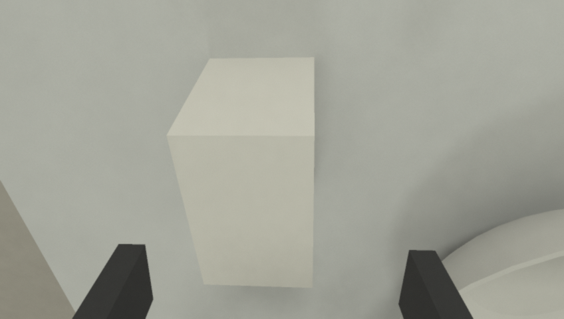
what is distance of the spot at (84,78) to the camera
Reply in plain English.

About 177 millimeters.

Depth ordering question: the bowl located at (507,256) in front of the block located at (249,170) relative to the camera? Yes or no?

no

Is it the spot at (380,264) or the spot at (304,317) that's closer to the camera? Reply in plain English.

The nearer one is the spot at (380,264).

